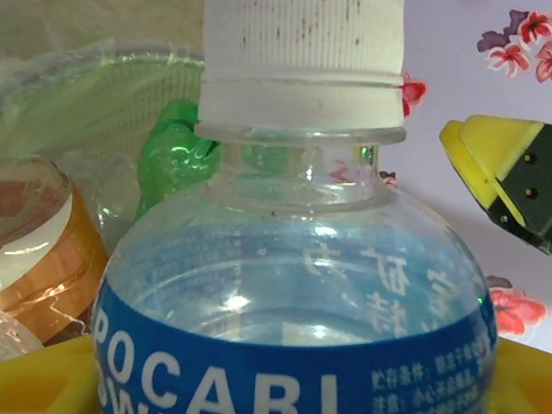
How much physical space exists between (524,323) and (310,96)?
669 mm

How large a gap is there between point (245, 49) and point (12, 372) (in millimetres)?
63

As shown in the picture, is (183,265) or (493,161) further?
(493,161)

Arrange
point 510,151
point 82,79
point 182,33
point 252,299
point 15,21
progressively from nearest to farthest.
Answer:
1. point 252,299
2. point 82,79
3. point 510,151
4. point 15,21
5. point 182,33

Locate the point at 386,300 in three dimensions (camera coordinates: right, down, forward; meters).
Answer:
(0.015, 0.013, 0.063)

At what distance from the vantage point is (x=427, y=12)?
662mm

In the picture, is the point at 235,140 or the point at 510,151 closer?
the point at 235,140

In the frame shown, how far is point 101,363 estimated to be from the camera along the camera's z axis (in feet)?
0.219

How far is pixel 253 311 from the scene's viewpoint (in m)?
0.061

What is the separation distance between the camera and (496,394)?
0.067m

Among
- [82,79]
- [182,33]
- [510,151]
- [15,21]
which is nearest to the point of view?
[82,79]

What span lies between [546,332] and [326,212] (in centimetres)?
65.7

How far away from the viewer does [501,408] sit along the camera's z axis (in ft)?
0.214

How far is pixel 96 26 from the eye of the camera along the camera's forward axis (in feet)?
1.569

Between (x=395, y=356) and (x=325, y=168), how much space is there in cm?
3.1

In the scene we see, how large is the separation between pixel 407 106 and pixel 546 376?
26.73 inches

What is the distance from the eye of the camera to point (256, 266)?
0.066m

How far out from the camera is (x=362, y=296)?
63mm

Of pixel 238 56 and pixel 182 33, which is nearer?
pixel 238 56

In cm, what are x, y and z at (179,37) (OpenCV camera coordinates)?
(-12.2, -21.5, 57.0)

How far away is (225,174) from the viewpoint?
8.1 centimetres

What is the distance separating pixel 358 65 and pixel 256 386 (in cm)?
5.0

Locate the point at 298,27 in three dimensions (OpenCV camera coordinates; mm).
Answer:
(4, -28, 70)
